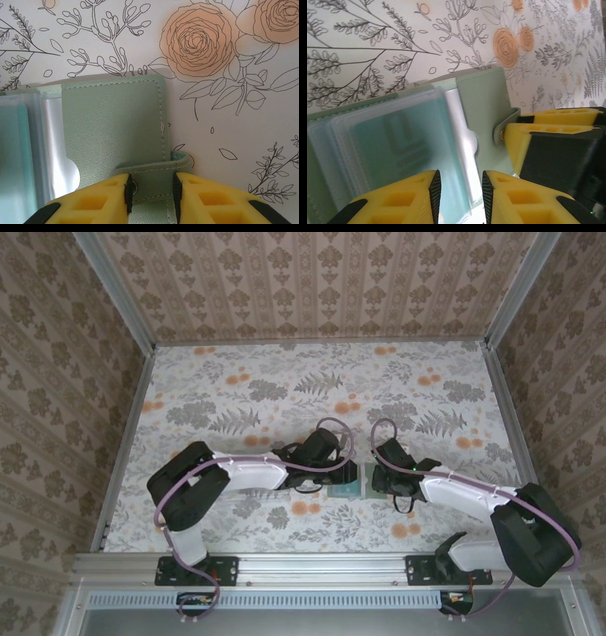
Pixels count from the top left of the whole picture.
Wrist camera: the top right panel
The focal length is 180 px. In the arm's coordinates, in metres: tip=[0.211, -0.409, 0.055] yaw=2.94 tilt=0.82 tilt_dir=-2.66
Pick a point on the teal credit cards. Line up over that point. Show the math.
Teal credit cards: at (400, 140)
Going straight down, the gripper lands at: (429, 166)
Error right in the image ≈ -0.019 m
Error up in the image ≈ 0.019 m
Image right, in the arm's axes = (cos(yaw), sin(yaw)) = (cos(2.94), sin(2.94)) = (-0.980, 0.200)
Image up, in the arm's axes = (-sin(yaw), cos(yaw)) = (-0.200, -0.980)
Move = error right * image right + error up * image up = -0.019 * (-0.980, 0.200) + 0.019 * (-0.200, -0.980) = (0.015, -0.022) m
New position = tip + move = (0.211, -0.409) + (0.015, -0.022) = (0.226, -0.431) m
Length of the move = sqrt(0.015^2 + (-0.022)^2) = 0.027 m
Already lined up (within 0.02 m)? 0.027 >= 0.02, so no
